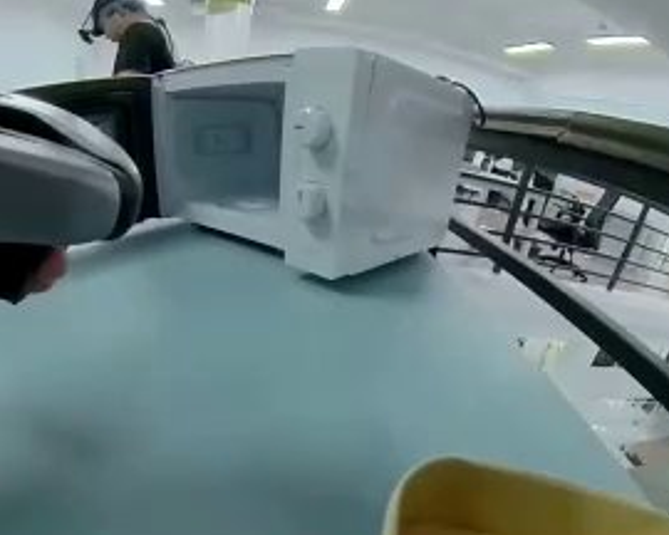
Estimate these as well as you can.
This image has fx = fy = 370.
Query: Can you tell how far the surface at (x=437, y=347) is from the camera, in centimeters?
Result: 35.5 cm
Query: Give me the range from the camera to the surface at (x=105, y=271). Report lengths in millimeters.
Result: 497 mm
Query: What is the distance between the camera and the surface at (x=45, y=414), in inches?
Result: 9.3 in
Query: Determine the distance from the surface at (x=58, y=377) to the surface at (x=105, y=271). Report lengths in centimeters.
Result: 24.6 cm
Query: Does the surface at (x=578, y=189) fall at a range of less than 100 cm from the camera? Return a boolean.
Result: false
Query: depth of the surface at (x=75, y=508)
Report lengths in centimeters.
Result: 16.4 cm
